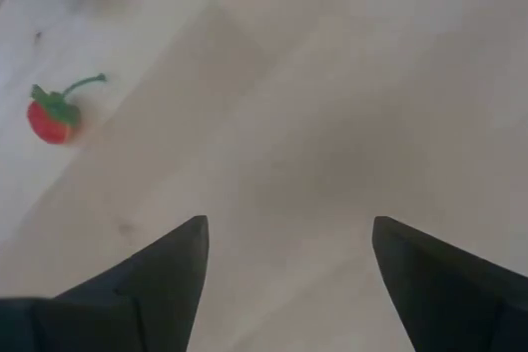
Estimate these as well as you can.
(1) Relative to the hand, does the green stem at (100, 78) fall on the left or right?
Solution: left
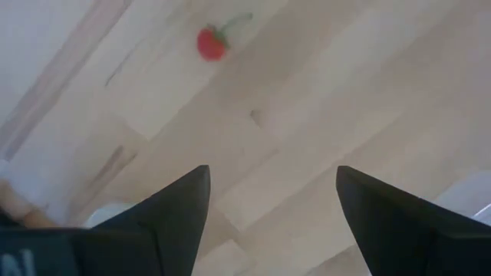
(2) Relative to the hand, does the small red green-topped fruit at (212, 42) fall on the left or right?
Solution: left
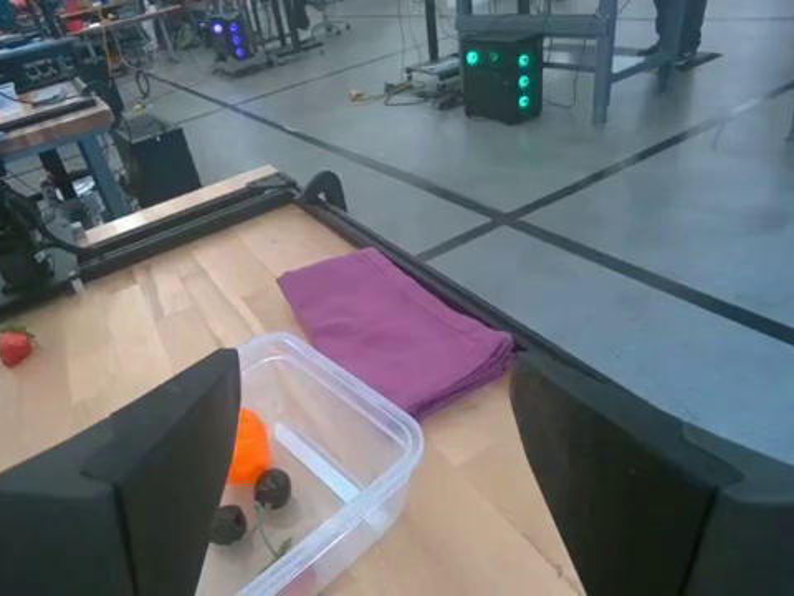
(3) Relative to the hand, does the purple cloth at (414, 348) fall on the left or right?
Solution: right
